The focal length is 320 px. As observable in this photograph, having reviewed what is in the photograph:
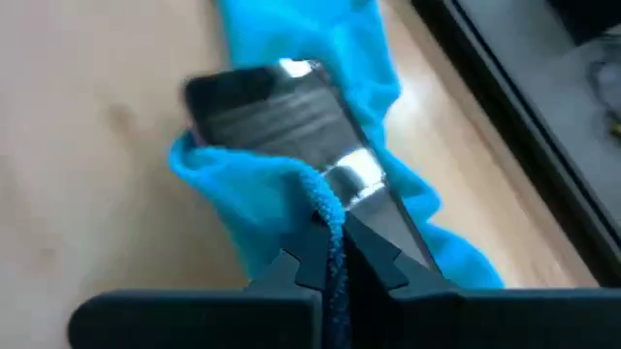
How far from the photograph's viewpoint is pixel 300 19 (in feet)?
0.553

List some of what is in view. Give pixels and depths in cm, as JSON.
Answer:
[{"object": "dark phone", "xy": [277, 107], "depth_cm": 13.0}, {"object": "cloth", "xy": [325, 209], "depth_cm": 9.4}]

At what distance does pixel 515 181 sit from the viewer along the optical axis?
0.217m

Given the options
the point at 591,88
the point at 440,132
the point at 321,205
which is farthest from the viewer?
the point at 591,88

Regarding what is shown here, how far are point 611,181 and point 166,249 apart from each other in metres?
2.080

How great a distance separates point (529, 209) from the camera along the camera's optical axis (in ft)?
0.705

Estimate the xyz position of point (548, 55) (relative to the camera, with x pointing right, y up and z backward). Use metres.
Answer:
(1.257, 0.618, -1.628)

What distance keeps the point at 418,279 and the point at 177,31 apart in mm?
166

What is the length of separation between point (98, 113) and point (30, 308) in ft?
0.269

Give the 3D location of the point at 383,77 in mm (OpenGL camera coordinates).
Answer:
(42, 54, -176)

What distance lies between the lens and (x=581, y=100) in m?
1.622

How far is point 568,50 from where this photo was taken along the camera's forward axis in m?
1.695

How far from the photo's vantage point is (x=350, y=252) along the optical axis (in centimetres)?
8.0

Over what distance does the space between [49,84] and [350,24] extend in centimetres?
15.3

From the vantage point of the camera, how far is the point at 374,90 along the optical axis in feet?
0.557

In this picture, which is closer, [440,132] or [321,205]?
[321,205]

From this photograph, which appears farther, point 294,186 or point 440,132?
point 440,132

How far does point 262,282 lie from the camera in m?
0.061
